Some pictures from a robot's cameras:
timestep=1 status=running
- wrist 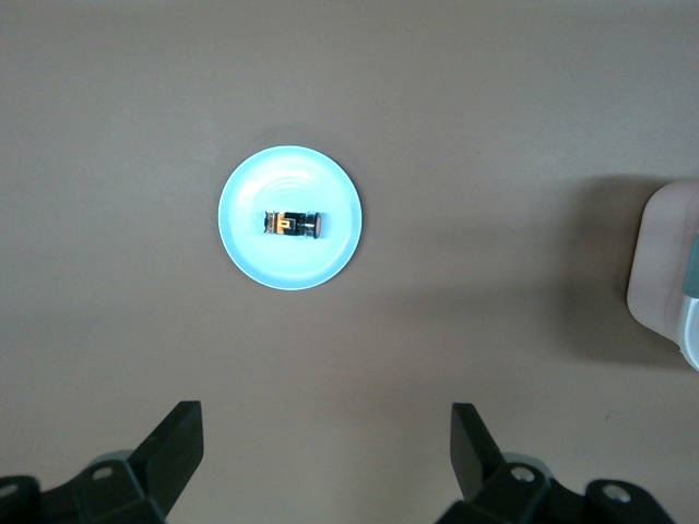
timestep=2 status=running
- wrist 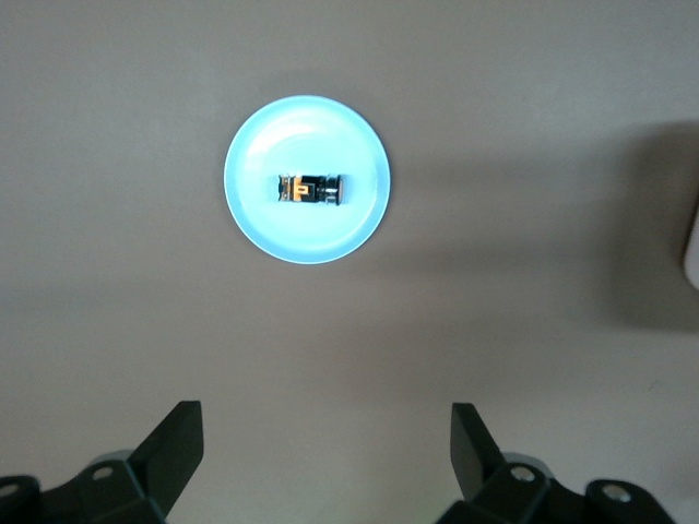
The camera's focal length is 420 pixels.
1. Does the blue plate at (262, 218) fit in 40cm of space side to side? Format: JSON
{"result": true}
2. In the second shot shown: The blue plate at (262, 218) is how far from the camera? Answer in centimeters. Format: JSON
{"result_cm": 49.5}
